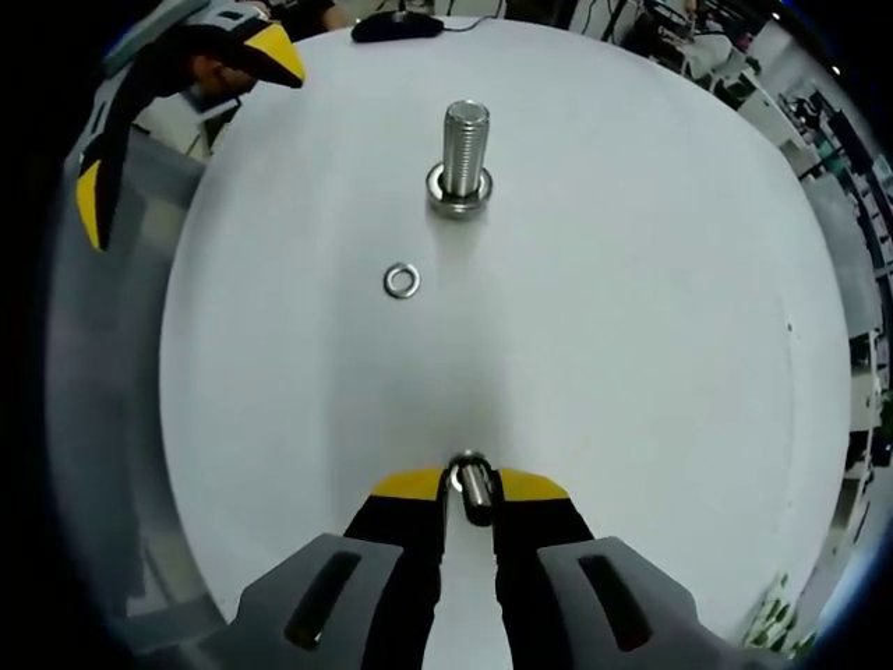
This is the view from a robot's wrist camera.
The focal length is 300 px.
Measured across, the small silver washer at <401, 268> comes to 0.02 m.
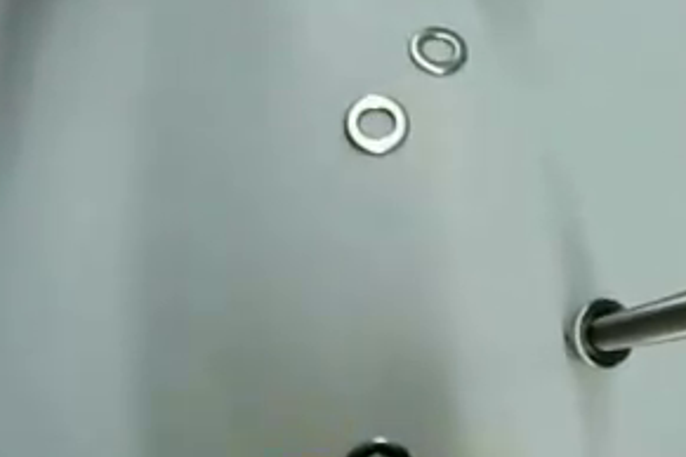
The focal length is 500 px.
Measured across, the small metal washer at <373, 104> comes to 0.02 m.
